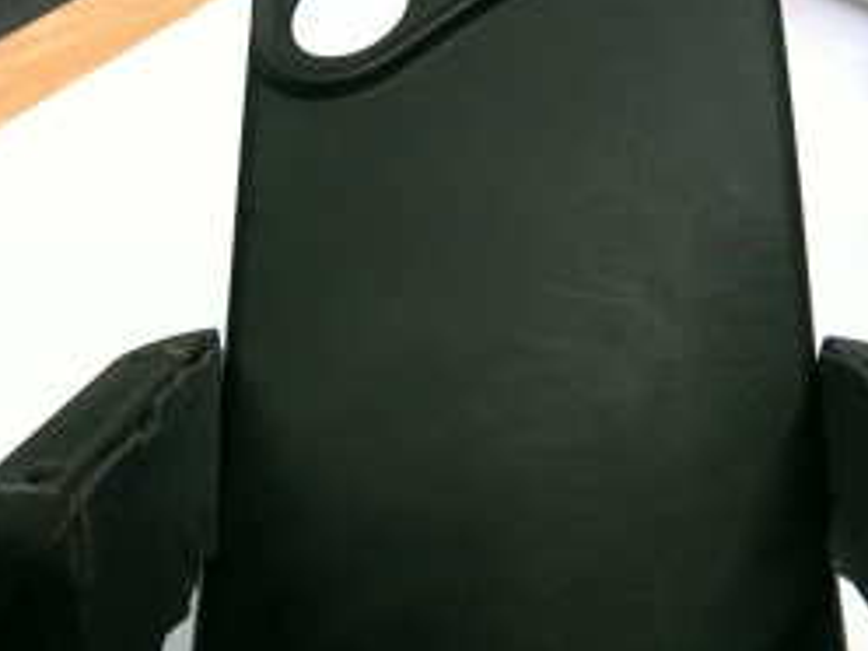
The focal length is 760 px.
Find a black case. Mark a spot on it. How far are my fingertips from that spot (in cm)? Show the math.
Where the fingertips would meet: at (509, 404), depth ≈ 11.4 cm
Black case: at (519, 589), depth ≈ 7.9 cm
Ahead = object depth - fingertip depth = 7.9 - 11.4 = -3.5 cm
Right of the fingertips ≈ -0.2 cm
Down from the fingertips ≈ 1.7 cm
Straight-line distance = sqrt(ahead^2 + right^2 + down^2) = sqrt((-3.5)^2 + (-0.2)^2 + 1.7^2) = 3.9 cm
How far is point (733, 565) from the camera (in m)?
0.080
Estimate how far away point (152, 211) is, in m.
0.283
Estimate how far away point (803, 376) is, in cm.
8.4
